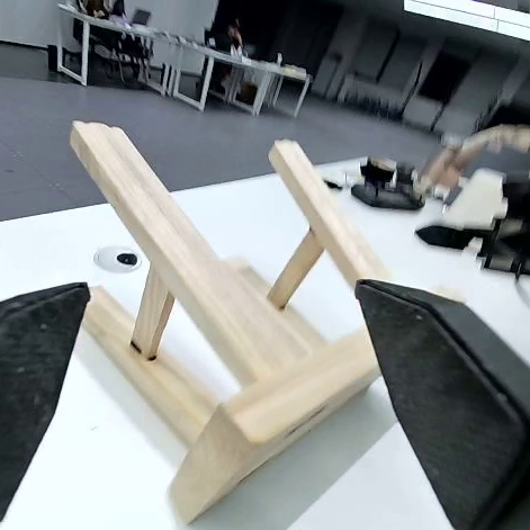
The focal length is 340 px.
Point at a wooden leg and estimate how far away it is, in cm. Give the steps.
Pixel: (155, 304)
Opposite edges: (139, 310), (167, 318)
Span in the image = √((167 − 139)² + (318 − 310)²) = 29 px
Actual span ≈ 2.3 cm
Depth = focal length × actual span / span in the image = 340 × 2.3 / 29 = 27.0 cm
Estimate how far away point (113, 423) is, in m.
0.245
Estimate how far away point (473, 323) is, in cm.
6.3
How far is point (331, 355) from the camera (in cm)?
19.8
